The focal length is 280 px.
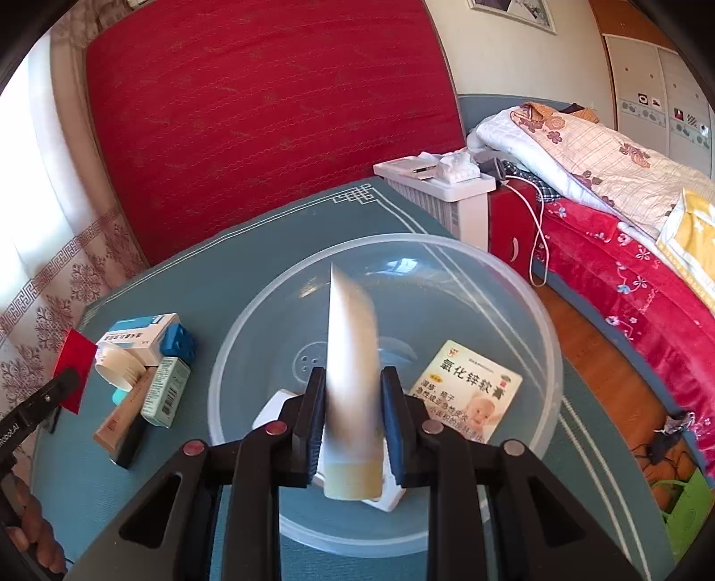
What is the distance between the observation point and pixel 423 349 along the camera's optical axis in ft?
0.610

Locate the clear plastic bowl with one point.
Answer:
(527,313)

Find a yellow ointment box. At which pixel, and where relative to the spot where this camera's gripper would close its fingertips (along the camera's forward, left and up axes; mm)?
(469,393), offset (-17, -52, -3)

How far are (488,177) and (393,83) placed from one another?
0.728 m

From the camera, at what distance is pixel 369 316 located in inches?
4.86

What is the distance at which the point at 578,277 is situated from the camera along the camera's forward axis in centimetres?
86.2

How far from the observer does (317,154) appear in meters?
1.050

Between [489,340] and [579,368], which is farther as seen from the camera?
[579,368]

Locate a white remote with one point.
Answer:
[273,411]

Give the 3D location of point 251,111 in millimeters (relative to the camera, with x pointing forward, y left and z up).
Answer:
(866, 411, 800)

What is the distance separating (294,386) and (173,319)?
0.553ft

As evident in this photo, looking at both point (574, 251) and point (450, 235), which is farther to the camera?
point (574, 251)

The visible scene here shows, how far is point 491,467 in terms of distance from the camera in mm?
62

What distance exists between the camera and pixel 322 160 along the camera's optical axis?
1.068 meters

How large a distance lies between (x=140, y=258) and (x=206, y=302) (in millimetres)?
1054

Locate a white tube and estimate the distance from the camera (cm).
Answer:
[351,358], 10.9 cm

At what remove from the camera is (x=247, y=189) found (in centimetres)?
102.9

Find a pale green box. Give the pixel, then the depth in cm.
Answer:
[168, 398], 19.5 cm

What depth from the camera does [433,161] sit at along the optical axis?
3.080 ft

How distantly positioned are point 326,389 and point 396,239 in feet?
0.511

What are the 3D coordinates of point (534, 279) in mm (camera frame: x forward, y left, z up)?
(1094, -867, 124)

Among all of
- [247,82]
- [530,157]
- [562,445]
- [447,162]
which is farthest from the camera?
[530,157]

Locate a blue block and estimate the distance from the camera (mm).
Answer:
[179,342], 228 mm
